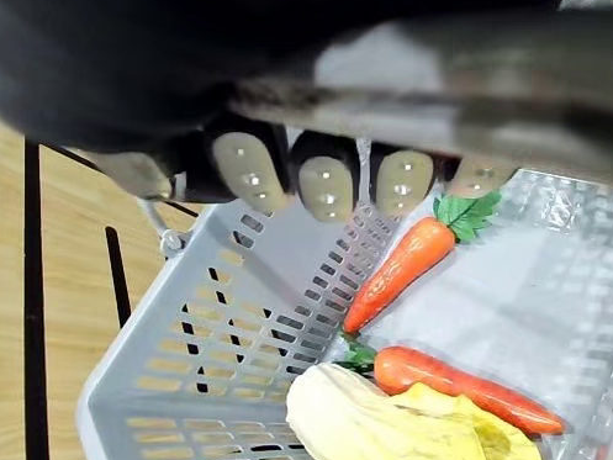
How far is the spot at [511, 260] from me, looking through this camera (meters)? Just the number.
0.305

The spot at [353, 300] is how far from the camera (meters)? Just the number.
0.369

Is it the spot at [357, 234] or the spot at [533, 392] that's closer to the camera?
spot at [533, 392]

